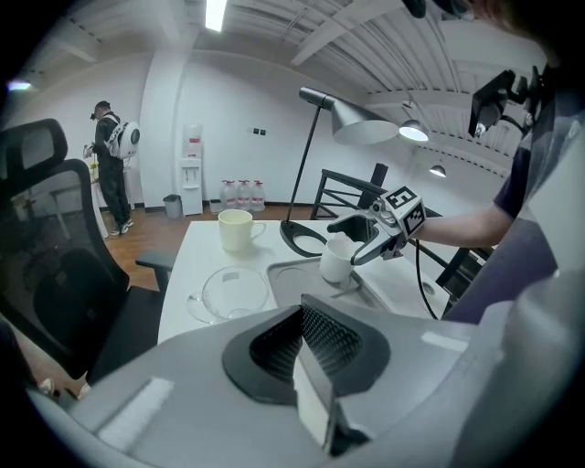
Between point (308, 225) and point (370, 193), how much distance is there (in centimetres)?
74.2

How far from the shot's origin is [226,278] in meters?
0.184

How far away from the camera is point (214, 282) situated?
16.7 centimetres

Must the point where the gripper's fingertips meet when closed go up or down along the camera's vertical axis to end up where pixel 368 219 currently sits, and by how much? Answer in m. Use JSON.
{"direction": "up", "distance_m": 0.077}

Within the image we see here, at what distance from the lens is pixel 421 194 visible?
3336 millimetres

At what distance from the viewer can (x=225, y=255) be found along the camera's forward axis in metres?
0.337

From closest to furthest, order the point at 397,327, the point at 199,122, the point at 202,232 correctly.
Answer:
the point at 397,327, the point at 202,232, the point at 199,122

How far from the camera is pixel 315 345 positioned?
0.268ft

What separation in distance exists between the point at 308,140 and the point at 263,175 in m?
2.243

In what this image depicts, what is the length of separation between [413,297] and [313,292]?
0.335 metres

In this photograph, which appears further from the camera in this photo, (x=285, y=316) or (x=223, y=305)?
(x=223, y=305)

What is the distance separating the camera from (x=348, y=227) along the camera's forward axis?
320mm

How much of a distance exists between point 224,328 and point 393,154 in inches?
182.20

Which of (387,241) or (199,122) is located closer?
(387,241)

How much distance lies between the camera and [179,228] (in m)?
1.525

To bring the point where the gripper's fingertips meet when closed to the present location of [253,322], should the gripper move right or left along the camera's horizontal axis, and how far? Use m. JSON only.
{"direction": "left", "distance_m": 0.034}

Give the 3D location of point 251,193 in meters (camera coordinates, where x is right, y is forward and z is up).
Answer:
(-0.793, 2.345, 0.658)

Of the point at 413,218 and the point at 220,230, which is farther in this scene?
the point at 220,230

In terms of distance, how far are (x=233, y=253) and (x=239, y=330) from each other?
1.045 feet

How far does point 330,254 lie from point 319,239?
0.770 ft

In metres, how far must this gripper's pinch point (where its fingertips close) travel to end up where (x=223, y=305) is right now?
0.158

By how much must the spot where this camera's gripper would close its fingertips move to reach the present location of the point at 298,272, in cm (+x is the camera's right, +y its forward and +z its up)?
(-0.4, 20.3, -4.6)

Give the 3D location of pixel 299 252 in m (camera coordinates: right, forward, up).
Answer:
(0.008, 0.408, -0.067)

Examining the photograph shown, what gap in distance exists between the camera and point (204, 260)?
0.304 meters

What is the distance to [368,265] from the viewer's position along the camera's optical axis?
429mm

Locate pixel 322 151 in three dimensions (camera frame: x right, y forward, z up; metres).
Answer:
(0.510, 2.518, 1.580)

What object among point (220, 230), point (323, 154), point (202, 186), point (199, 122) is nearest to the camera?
point (220, 230)
